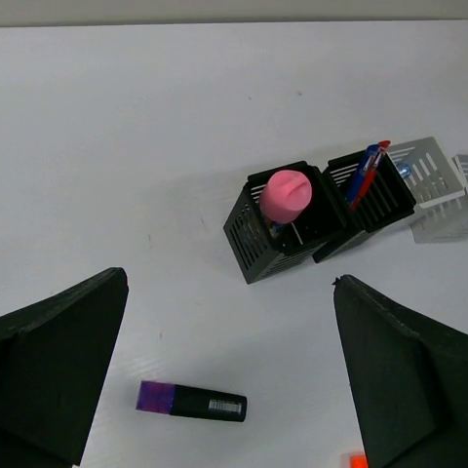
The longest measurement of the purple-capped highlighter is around 10.3 cm.
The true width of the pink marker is 5.0 cm.
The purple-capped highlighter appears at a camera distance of 35.0 cm.
